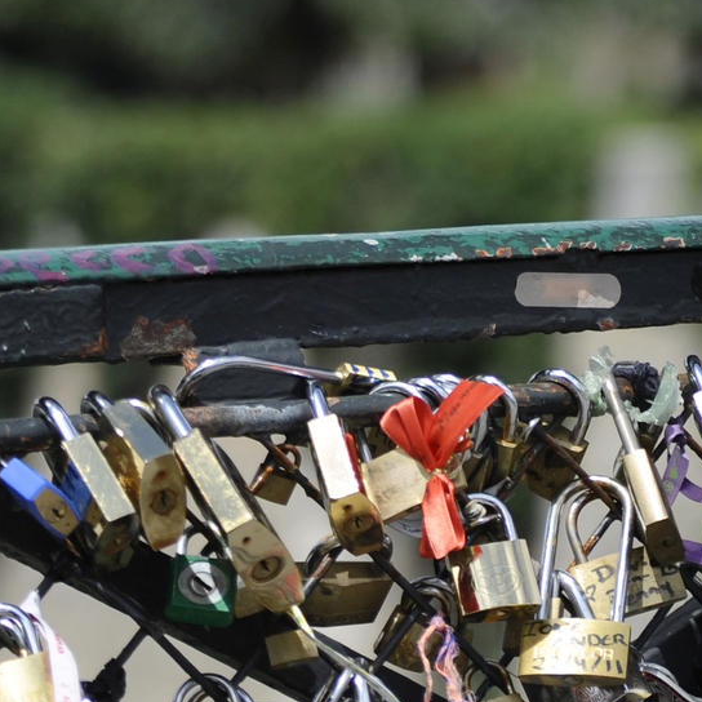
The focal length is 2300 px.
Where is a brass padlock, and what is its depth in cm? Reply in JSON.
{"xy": [231, 509], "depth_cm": 121.5}
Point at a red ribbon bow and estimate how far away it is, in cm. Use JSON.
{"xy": [436, 454], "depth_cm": 126.7}
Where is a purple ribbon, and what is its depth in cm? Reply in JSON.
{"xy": [694, 493], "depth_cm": 137.2}
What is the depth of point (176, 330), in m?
1.35
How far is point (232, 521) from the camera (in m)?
1.21
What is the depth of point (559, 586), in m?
1.33
